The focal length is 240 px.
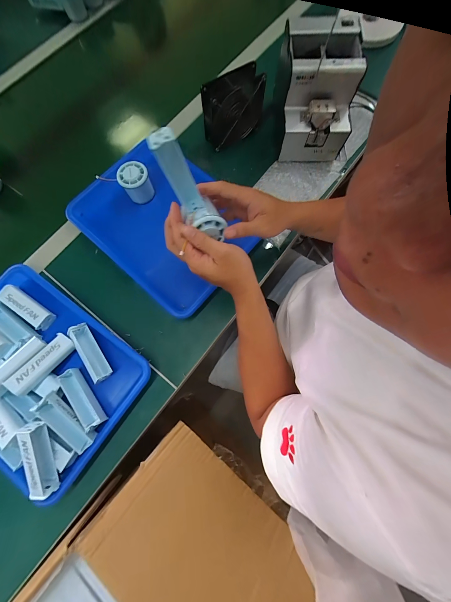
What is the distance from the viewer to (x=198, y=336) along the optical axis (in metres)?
0.460

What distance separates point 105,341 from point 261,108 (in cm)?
55.5

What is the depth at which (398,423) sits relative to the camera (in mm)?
172

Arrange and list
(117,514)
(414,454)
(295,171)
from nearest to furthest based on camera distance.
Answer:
(414,454) → (117,514) → (295,171)

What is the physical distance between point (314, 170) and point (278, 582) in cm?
67.2

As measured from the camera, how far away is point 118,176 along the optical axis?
451mm

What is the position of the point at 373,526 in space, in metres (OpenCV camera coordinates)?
(0.095, 0.143, 0.164)

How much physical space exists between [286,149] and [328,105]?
96 mm

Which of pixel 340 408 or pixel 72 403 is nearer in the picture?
pixel 340 408

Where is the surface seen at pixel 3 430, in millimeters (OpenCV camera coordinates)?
(-328, 189, 367)

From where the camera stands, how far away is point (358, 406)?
0.195 meters

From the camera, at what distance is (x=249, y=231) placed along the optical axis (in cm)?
32.6

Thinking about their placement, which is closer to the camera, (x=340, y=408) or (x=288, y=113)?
(x=340, y=408)

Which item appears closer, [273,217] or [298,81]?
[273,217]

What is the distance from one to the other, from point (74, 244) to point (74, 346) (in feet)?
0.673

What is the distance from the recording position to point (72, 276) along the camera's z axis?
46.7 centimetres

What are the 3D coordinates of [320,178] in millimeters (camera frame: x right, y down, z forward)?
(200, -260, 502)

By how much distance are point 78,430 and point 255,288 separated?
35.2 cm

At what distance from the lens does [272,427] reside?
0.307m

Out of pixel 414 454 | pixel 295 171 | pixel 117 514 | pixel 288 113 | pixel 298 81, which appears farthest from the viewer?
pixel 295 171

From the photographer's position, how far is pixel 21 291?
17.51 inches

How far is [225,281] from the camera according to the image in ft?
1.041

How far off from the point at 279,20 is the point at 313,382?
94.8cm
